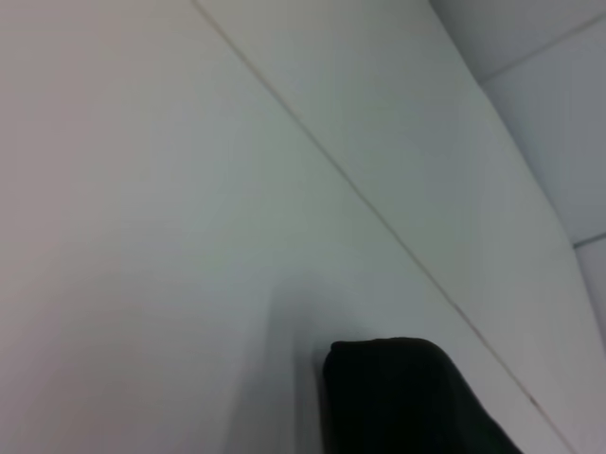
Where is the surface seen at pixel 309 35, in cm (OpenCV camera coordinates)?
(0.8, -12.6, 37.4)

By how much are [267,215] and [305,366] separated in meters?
0.07

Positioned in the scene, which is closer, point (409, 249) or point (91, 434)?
point (91, 434)

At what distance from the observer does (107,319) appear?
0.16 metres

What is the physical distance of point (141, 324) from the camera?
166mm

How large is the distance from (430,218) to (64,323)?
33.2 cm

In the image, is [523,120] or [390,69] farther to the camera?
[523,120]

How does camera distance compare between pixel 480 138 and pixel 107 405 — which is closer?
pixel 107 405

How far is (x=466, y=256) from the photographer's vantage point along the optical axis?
477mm

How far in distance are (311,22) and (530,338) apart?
35.8 centimetres

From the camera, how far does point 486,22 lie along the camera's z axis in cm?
86.1

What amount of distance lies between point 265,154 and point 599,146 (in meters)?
0.85

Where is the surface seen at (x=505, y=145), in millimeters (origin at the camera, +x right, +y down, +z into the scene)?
(312, -128, 869)

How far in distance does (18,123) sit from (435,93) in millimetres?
525

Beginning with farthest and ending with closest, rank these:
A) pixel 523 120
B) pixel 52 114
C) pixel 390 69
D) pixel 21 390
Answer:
pixel 523 120 → pixel 390 69 → pixel 52 114 → pixel 21 390

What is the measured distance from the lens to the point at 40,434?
5.10 inches

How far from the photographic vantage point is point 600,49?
0.86 metres

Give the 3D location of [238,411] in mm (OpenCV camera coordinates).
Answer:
(-19, 58, 185)

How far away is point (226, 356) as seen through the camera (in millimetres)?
190

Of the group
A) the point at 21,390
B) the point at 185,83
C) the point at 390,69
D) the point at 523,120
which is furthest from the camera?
the point at 523,120

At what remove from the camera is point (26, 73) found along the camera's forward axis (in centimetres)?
16.9

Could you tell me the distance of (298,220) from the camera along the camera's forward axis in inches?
10.50

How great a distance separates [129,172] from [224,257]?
0.05m
